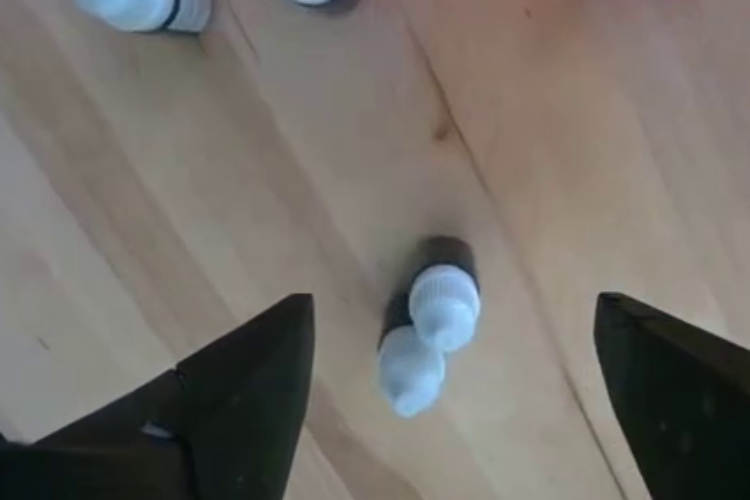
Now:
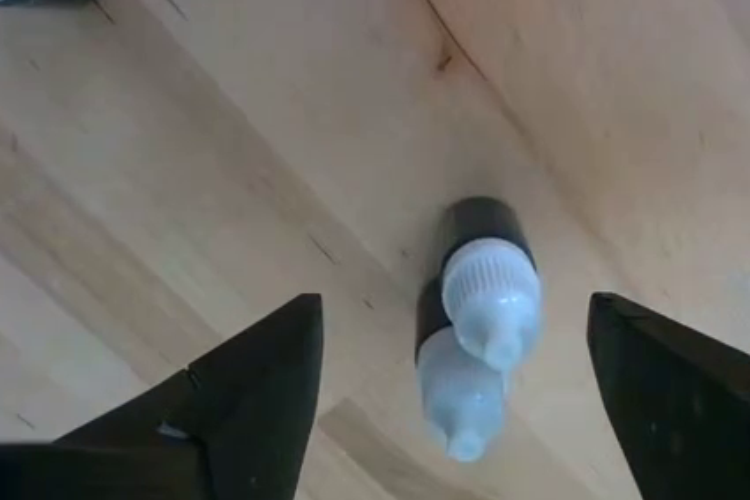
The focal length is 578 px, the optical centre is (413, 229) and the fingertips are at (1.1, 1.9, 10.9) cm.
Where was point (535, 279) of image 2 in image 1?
[477, 301]
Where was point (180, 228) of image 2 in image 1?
[216, 216]
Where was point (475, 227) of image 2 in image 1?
[442, 256]
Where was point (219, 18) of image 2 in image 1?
[287, 69]
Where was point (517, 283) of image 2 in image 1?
[467, 299]
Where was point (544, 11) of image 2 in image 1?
[520, 112]
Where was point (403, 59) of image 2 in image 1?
[412, 125]
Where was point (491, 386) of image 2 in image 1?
[434, 368]
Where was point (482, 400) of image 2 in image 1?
[425, 376]
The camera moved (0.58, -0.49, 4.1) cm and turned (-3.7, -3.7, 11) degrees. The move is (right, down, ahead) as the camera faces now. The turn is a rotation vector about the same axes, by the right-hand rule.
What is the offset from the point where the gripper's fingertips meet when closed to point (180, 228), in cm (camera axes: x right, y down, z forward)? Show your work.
Same point in image 1: (216, 216)
Lens distortion: small
Corrected for the turn = (216, 216) rotated by (3.7, 3.7, -11) degrees = (254, 213)
Parallax in x = 254 − 180 = 74 px
Pixels from centre = 254 − 413 = -159 px
Depth = (focal length × move right − pixels from centre × move ahead) ÷ parallax = (578 × 0.58 − (-159) × 4.1) ÷ 74 = (335.24 − (-651.9)) ÷ 74 = 987.14 ÷ 74 = 13.3 cm
Right of the camera = (x − centre x) × depth ÷ focal length = (180 − 413) × 13.3 ÷ 578 = -5.4 cm
Down from the camera = (y − centre y) × depth ÷ focal length = (228 − 229) × 13.3 ÷ 578 = 0.0 cm
Offset = (right, down, depth) − fingertips = (-5.4, 0.0, 13.3) − (1.1, 1.9, 10.9) = (-6.5, -1.9, 2.4) cm
Between the fingers? no
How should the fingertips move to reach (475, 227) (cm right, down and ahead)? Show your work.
Same point in image 1: (442, 256)
Lens distortion: small
Corrected for the turn = (442, 256) rotated by (3.7, 3.7, -11) degrees = (480, 209)
Parallax in y = 209 − 227 = -18 px
Pixels from centre = 209 − 229 = -20 px
Depth = (focal length × move down − pixels from centre × move ahead) ÷ parallax = (578 × (-0.49) − (-20) × 4.1) ÷ (-18) = (-283.22 − (-82)) ÷ (-18) = -201.22 ÷ (-18) = 11.2 cm
Right of the camera = (x − centre x) × depth ÷ focal length = (475 − 413) × 11.2 ÷ 578 = 1.2 cm
Down from the camera = (y − centre y) × depth ÷ focal length = (227 − 229) × 11.2 ÷ 578 = 0.0 cm
Offset = (right, down, depth) − fingertips = (1.2, 0.0, 11.2) − (1.1, 1.9, 10.9) = (0.1, -1.9, 0.3) cm
Between the fingers? maybe
